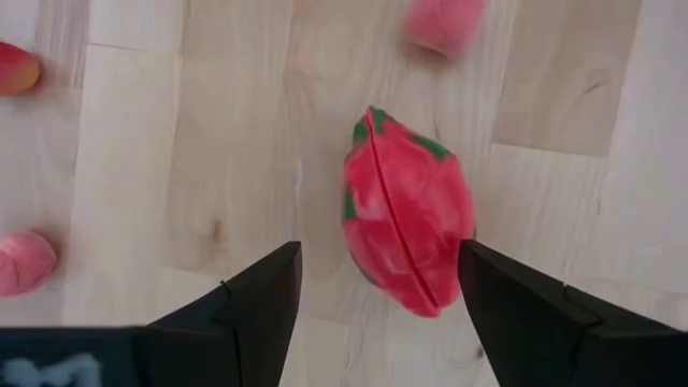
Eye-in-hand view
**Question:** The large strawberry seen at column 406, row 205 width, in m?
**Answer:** Roughly 0.044 metres

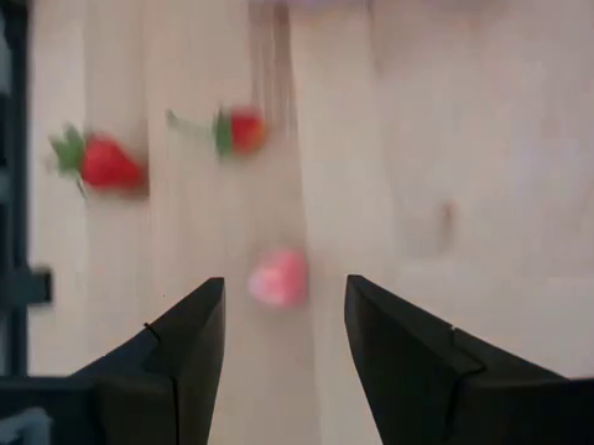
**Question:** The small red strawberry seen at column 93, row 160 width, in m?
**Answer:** Roughly 0.030 metres

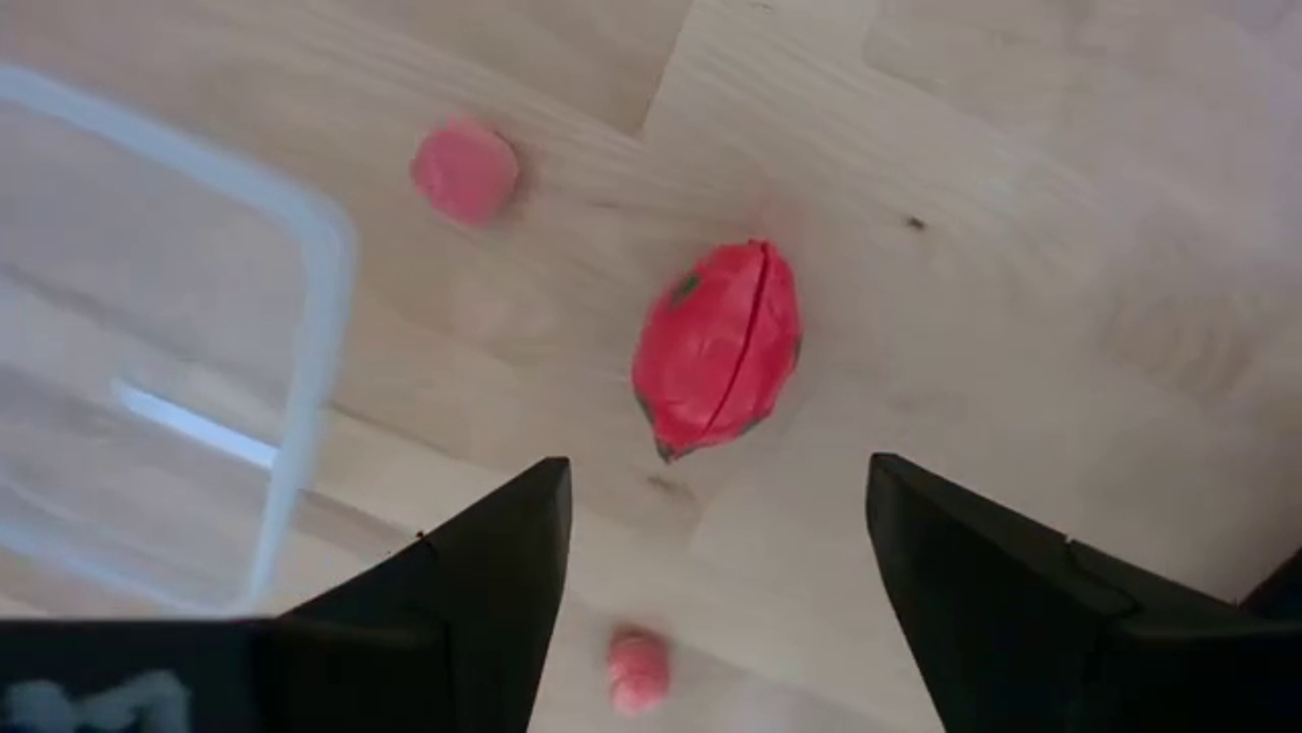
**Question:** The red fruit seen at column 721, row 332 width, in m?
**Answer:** Roughly 0.053 metres

